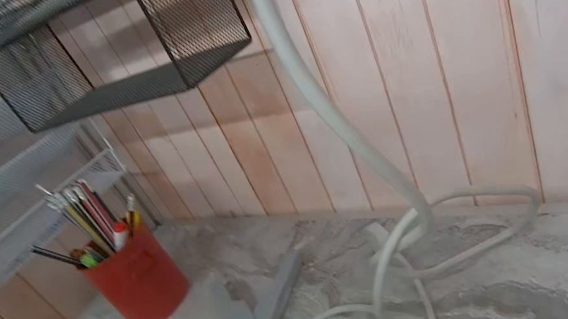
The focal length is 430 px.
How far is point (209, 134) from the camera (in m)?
0.662
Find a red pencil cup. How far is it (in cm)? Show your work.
Pixel: (138, 279)
Edge pixels: (117, 253), (166, 317)
Size in pixels = √((166 - 117)² + (317 - 253)²) = 81 px
Physical size ≈ 10.9 cm
Distance from the camera = focal length × physical size / size in pixels = 430 × 10.9 / 81 = 57.9 cm
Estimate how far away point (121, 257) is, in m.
0.553
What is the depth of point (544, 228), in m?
0.454
